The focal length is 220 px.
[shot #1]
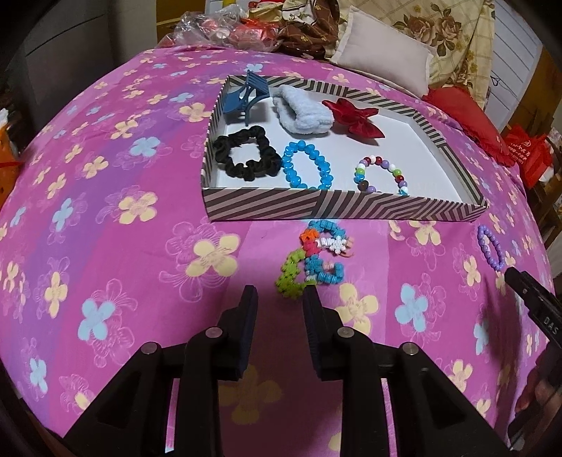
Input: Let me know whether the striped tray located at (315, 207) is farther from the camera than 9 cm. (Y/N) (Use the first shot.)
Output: Y
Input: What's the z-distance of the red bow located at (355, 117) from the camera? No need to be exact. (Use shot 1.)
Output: About 23 cm.
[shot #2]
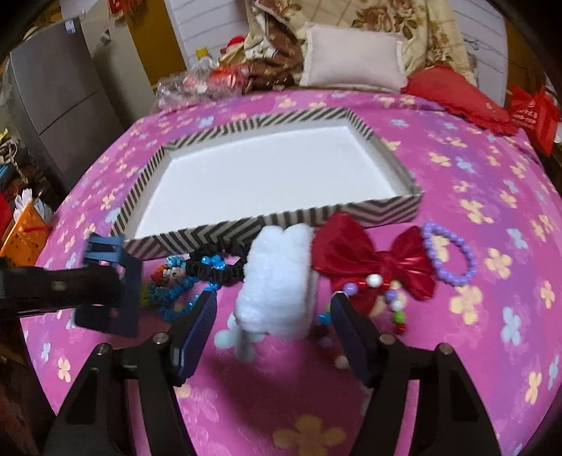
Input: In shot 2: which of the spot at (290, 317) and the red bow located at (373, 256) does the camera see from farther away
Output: Farther: the red bow located at (373, 256)
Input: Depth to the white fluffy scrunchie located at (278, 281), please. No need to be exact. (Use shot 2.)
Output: It's roughly 13 cm from the lens.
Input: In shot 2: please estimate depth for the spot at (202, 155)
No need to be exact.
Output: Roughly 33 cm from the viewpoint.
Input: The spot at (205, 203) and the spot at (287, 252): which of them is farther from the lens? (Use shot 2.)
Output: The farther one is the spot at (205, 203).
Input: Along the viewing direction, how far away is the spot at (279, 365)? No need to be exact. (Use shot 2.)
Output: About 13 cm from the camera.
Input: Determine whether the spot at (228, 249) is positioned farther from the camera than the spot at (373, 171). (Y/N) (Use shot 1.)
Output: N
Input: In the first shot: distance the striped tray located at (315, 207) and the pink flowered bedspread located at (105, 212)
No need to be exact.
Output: That's roughly 19 cm.
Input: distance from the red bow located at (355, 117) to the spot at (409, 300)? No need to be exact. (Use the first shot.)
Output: It's about 21 cm.
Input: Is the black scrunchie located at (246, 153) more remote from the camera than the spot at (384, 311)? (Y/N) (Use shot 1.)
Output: Y
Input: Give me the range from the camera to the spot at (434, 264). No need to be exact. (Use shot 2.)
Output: 14 cm from the camera.
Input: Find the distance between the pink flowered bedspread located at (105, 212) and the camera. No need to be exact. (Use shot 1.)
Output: Around 15 cm.
